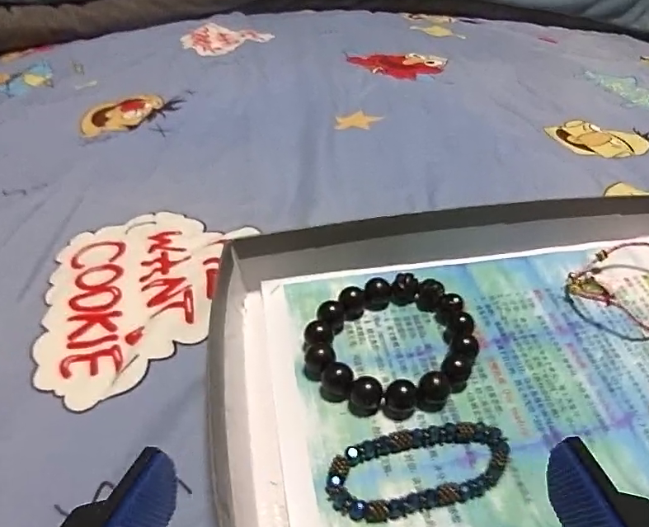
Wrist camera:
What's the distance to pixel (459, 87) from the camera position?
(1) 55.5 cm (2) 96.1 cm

1

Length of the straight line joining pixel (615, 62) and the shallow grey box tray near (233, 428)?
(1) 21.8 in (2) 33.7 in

2

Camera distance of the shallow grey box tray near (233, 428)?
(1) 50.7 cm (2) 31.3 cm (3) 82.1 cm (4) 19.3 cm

4

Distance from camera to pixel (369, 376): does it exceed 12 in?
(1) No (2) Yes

1

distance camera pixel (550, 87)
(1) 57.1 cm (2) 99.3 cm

1

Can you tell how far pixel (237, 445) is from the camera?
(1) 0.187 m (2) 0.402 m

1

